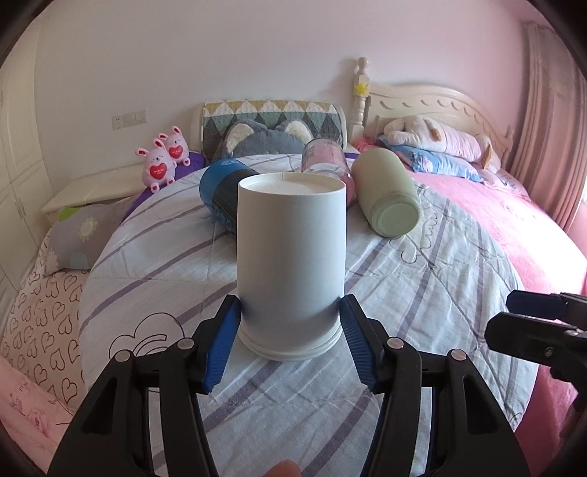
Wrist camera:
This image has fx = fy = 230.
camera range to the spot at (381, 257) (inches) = 8.2
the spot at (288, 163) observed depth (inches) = 15.4
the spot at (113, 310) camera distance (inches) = 5.3
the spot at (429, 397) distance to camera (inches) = 4.0
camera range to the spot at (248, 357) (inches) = 4.9
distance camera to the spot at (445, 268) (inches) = 7.7
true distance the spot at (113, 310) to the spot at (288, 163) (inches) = 13.9
